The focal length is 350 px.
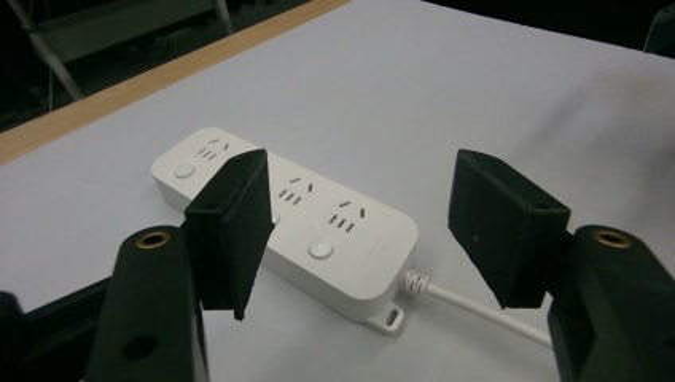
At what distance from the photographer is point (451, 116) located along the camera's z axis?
0.340 m

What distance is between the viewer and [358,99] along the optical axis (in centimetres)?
36.9

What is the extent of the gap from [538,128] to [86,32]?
1.651 meters

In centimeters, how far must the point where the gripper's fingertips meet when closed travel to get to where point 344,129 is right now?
23.4

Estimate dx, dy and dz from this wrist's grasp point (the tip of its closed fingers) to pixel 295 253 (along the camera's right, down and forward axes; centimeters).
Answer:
(-3.0, 4.2, 9.9)

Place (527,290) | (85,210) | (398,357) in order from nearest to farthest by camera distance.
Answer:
(527,290) < (398,357) < (85,210)

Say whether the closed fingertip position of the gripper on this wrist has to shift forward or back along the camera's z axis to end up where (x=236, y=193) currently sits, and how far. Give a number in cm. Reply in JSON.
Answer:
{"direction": "back", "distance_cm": 2.5}

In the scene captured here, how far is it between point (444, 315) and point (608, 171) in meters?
0.196

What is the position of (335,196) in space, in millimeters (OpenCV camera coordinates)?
(-2, 4, 236)

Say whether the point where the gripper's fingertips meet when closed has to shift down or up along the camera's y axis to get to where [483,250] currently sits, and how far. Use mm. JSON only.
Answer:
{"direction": "down", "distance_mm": 21}

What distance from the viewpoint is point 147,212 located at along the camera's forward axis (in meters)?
0.276

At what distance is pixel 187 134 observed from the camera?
342 mm

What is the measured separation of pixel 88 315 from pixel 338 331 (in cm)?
15.7

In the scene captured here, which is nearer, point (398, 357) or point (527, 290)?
point (527, 290)

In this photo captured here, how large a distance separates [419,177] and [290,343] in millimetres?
163

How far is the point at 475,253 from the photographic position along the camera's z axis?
0.320ft

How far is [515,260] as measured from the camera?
0.261 ft

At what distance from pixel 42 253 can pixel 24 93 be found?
1701 millimetres

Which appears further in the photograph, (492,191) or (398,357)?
(398,357)

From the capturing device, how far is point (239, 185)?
86 millimetres

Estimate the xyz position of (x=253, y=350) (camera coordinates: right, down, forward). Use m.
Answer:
(-0.049, 0.093, 0.200)

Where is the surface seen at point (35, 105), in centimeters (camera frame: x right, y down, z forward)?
(-131.8, -37.3, 149.7)

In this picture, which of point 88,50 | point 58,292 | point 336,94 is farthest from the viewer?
point 88,50

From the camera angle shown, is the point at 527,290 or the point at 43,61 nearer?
the point at 527,290

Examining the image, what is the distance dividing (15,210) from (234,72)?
255 mm

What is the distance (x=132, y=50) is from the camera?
5.638 feet

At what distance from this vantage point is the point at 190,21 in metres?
1.691
